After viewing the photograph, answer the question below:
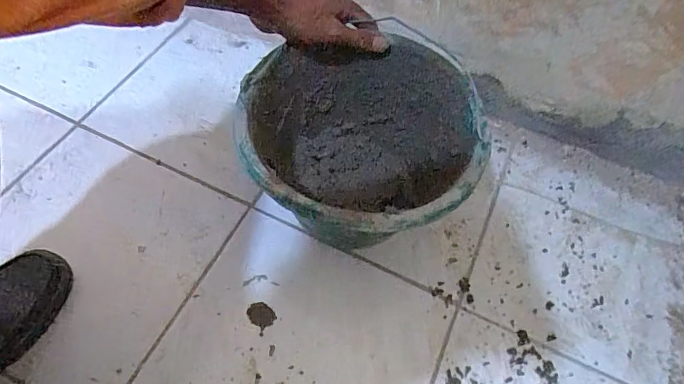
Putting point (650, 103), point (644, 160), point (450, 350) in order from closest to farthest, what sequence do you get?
point (450, 350) → point (650, 103) → point (644, 160)

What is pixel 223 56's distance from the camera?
0.777 metres

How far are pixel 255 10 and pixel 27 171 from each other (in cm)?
41.6

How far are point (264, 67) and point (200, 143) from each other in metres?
0.213

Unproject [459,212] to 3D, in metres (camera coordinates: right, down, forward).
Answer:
(0.165, 0.029, 0.622)

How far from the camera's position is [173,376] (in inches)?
19.43

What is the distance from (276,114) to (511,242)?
363mm

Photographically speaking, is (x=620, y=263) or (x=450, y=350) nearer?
(x=450, y=350)

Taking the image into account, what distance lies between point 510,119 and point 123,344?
630 millimetres

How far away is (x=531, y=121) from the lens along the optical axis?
0.697m

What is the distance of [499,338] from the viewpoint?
0.538 meters

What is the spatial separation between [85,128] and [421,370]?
0.589m

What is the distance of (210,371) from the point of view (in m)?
0.499

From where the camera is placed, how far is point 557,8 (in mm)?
540

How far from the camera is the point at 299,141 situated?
2.008ft

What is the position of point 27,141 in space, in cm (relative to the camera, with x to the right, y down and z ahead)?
(-45.6, -7.4, 64.0)

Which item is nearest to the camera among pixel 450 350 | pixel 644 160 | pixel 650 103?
pixel 450 350

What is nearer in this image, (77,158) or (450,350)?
(450,350)

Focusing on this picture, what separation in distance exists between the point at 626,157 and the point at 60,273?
0.792m

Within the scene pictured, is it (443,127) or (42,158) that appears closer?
(443,127)

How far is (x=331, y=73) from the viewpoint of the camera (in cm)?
57.7

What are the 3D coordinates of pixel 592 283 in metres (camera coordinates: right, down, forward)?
(0.331, 0.121, 0.583)

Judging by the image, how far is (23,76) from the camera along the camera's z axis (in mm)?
710
